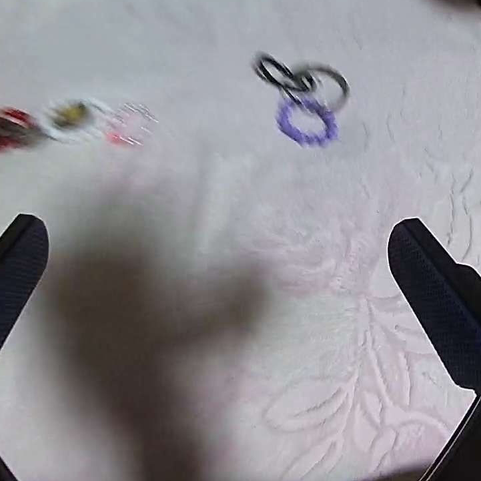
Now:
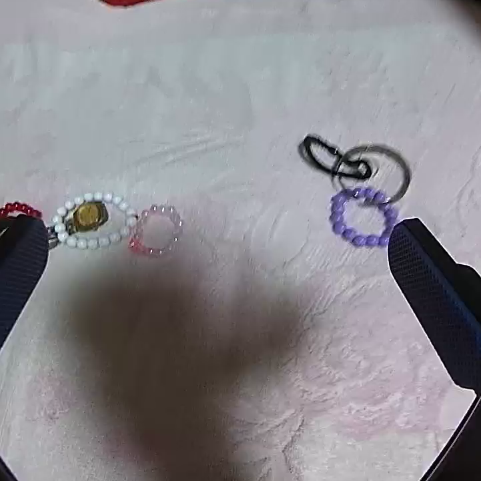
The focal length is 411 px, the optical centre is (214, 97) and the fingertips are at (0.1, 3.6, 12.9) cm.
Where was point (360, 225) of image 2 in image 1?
[303, 127]
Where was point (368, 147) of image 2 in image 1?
[314, 69]
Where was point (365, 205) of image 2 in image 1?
[309, 112]
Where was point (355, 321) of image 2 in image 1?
[297, 199]
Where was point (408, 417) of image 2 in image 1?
[342, 281]
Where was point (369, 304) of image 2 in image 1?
[310, 188]
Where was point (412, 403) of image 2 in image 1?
[346, 270]
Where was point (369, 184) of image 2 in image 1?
[313, 96]
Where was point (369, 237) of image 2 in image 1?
[311, 137]
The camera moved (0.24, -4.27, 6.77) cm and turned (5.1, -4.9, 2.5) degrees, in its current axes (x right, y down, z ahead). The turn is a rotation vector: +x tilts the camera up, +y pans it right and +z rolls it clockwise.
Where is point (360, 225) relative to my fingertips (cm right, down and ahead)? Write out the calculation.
In image 1: (303, 127)
Lens distortion: too large to triangulate
Depth ≈ 28.7 cm
Right of the camera ≈ 11.1 cm
Down from the camera ≈ 9.7 cm
Offset = (right, down, depth) - fingertips = (11.1, 9.7, 28.7) - (0.1, 3.6, 12.9) = (11.0, 6.1, 15.8) cm
Between the fingers? no
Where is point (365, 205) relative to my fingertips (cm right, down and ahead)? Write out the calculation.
In image 1: (309, 112)
Lens distortion: too large to triangulate
Depth ≈ 30.0 cm
Right of the camera ≈ 11.9 cm
Down from the camera ≈ 8.4 cm
Offset = (right, down, depth) - fingertips = (11.9, 8.4, 30.0) - (0.1, 3.6, 12.9) = (11.8, 4.8, 17.1) cm
Between the fingers? no
